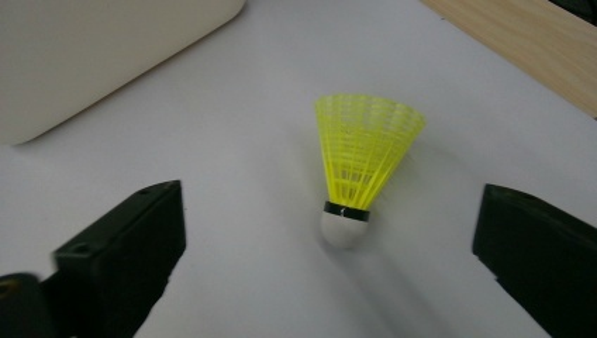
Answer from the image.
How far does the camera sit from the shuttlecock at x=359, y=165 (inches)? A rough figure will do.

I'd estimate 7 inches.

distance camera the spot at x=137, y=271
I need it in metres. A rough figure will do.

0.07 metres.

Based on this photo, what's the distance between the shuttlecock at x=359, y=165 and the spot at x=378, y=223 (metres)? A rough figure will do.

Best guess: 0.04 metres.

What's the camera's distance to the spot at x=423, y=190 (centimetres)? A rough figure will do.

I'd estimate 19 centimetres.

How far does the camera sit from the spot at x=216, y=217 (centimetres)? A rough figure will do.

Close to 20 centimetres.

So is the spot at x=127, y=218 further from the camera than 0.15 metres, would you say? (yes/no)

no

